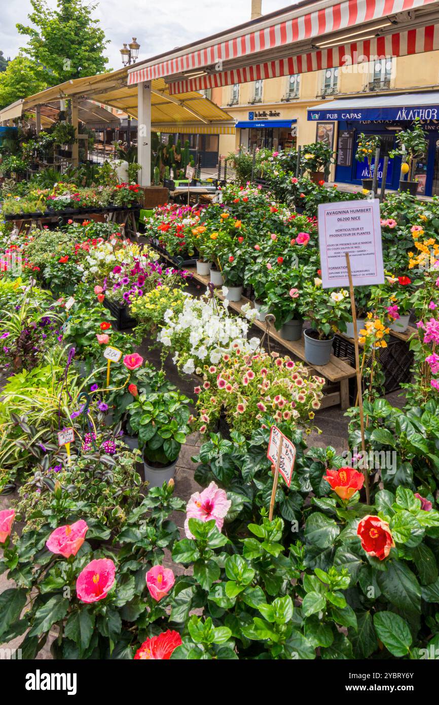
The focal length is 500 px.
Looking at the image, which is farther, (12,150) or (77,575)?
(12,150)

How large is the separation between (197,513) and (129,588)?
0.32 meters

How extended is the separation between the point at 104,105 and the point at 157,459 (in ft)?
46.1

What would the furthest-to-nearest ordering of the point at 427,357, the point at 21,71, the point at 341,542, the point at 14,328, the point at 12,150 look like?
the point at 21,71 > the point at 12,150 > the point at 14,328 > the point at 427,357 > the point at 341,542

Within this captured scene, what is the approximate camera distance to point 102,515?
2025 mm

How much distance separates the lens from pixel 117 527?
2.12 meters

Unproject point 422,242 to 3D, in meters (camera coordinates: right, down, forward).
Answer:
(1.63, -0.89, 3.98)

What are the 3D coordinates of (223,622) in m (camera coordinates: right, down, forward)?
(0.01, 0.81, 1.49)

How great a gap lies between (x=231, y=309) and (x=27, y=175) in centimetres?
1163

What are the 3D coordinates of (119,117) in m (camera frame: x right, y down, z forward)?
(-4.03, -9.46, 19.98)

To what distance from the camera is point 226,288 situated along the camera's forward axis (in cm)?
387

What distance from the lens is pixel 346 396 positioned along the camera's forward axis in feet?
12.2

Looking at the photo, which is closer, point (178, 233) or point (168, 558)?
point (168, 558)

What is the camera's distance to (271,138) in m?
26.5

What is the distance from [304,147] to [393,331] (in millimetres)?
5877

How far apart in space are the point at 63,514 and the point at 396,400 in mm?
2750

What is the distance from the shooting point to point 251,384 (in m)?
2.83

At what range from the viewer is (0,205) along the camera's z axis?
8445mm

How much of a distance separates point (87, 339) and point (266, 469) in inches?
73.6

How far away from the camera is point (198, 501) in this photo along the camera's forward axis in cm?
165

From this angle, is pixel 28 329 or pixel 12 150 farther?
pixel 12 150

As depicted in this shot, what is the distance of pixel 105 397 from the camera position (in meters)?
2.95
